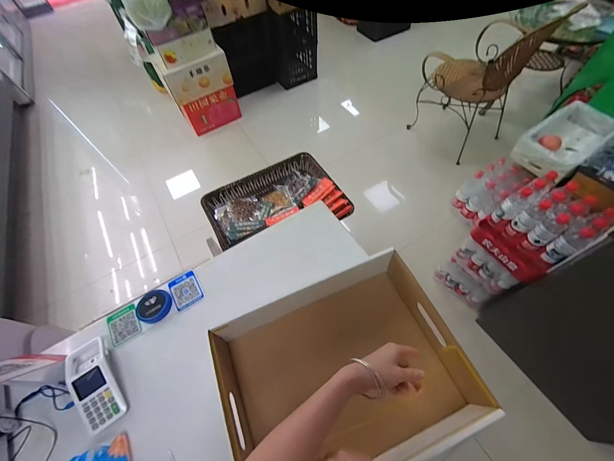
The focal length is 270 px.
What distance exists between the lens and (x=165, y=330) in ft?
2.024

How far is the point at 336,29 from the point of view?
217.7 cm

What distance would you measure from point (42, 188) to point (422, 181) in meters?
2.602

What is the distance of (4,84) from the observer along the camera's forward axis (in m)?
1.731

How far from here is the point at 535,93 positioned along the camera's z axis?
1.749 metres

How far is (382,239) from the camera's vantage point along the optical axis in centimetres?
197.3

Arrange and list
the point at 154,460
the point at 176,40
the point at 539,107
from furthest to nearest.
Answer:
the point at 539,107, the point at 176,40, the point at 154,460

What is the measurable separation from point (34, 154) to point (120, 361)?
1837 mm

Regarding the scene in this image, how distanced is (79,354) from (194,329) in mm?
220

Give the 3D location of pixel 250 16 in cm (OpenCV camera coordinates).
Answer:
(-33.6, -127.3, 162.2)

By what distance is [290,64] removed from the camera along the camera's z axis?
1879 mm

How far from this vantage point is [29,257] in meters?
1.476

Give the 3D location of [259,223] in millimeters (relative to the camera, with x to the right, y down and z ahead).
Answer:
(-157, -24, 907)

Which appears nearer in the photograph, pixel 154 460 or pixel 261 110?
pixel 154 460

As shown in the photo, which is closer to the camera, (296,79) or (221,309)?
(221,309)

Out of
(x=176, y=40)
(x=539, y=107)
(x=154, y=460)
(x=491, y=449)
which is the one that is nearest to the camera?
(x=154, y=460)

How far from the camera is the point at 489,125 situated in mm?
1696

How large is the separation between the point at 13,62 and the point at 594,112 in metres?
3.369

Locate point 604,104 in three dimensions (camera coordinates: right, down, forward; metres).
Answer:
(1.241, -0.523, 1.136)

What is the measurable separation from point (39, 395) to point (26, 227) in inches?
64.51

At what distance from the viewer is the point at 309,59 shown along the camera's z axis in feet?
6.434

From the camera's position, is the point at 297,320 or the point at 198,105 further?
the point at 198,105

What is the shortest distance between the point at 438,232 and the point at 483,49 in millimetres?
1031
